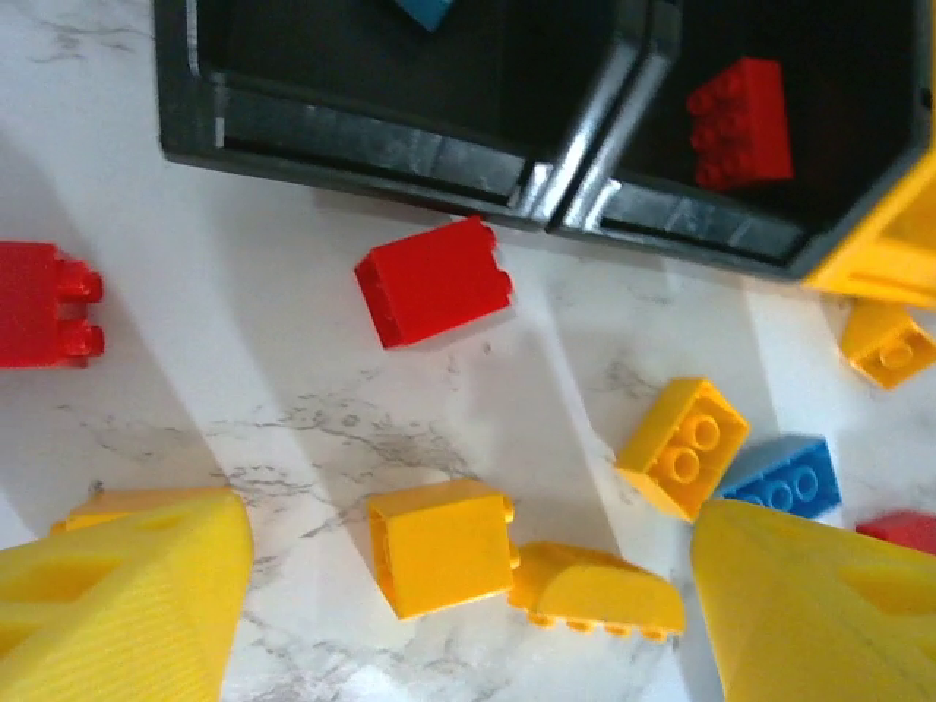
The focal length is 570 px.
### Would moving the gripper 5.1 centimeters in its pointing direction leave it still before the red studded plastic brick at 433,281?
yes

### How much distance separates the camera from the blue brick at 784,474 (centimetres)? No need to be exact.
24 centimeters

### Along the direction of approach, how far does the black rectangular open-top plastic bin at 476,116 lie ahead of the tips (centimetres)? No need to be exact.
16 centimeters

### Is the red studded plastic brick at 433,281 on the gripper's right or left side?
left

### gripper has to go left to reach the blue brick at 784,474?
no

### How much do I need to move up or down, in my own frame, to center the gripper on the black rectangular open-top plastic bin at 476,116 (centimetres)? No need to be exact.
up by 4 centimeters

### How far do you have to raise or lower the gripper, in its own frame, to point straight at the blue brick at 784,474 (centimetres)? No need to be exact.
down by 9 centimeters

